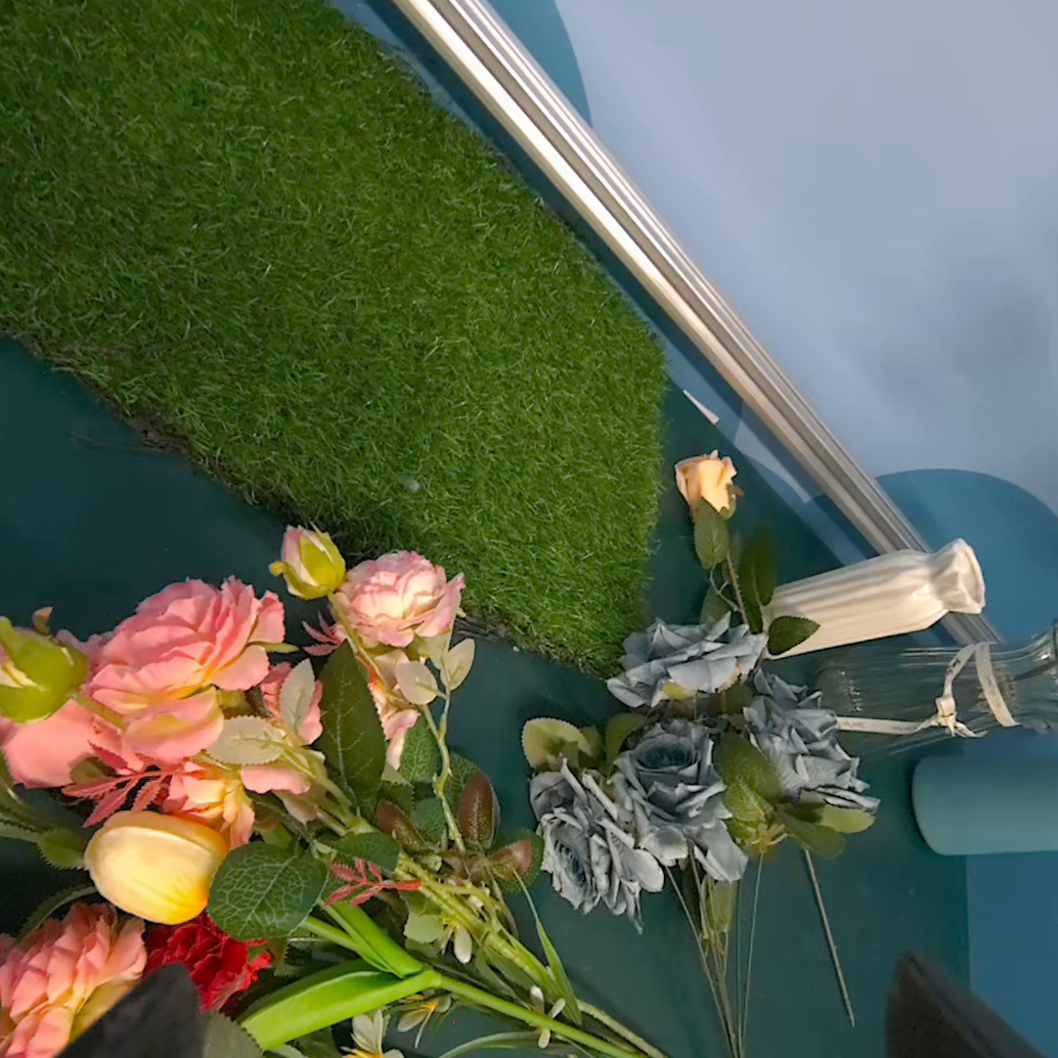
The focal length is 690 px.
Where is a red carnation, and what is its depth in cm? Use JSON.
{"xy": [197, 946], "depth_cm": 9.1}
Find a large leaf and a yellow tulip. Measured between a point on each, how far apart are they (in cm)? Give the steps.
Large leaf: at (272, 878), depth ≈ 24.3 cm
Yellow tulip: at (157, 856), depth ≈ 23.2 cm
Gap across the image ≈ 3.7 cm
Depth gap = 24.3 − 23.2 = 1.1 cm
Straight-line distance = √(gap across the image² + depth gap²) = √(3.7² + 1.1²) = 3.9 cm
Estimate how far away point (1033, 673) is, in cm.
52.0
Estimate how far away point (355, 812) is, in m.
0.292
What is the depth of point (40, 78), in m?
0.309
